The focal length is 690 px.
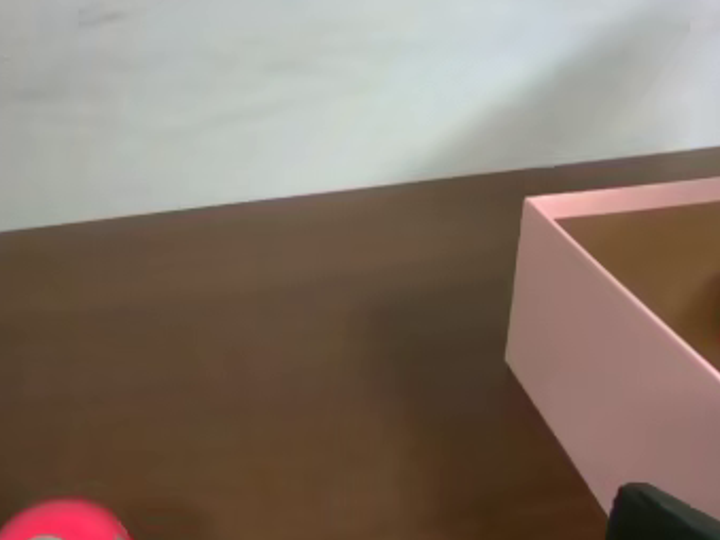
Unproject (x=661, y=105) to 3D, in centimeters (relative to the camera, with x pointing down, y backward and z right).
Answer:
(-15.7, -69.0, 28.4)

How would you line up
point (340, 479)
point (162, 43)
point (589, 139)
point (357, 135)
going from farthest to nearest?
point (589, 139) > point (357, 135) > point (162, 43) > point (340, 479)

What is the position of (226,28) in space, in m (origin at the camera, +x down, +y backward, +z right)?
(-0.197, -0.557, -0.110)

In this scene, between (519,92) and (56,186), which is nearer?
(56,186)

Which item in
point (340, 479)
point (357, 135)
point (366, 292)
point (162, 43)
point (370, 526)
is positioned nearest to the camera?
point (370, 526)

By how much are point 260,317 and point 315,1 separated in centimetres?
27.7

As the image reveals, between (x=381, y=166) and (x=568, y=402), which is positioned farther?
(x=381, y=166)

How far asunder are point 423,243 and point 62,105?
1.037 feet

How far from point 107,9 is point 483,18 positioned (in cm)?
31.4

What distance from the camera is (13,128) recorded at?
548 millimetres

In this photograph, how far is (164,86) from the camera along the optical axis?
565 mm

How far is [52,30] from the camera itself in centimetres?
52.4

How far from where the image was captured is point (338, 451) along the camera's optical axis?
0.34 metres

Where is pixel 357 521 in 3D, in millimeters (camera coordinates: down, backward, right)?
(112, -306, -2)

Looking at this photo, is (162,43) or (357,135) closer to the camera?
(162,43)

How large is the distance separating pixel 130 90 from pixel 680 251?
42.4 centimetres

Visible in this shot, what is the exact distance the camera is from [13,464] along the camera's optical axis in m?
0.34

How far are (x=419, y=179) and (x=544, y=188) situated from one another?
111mm

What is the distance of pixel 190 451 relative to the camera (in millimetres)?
344

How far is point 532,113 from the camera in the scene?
66.0 cm

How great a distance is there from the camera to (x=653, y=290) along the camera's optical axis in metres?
0.39

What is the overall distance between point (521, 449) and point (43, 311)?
329 millimetres

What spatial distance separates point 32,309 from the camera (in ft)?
1.53
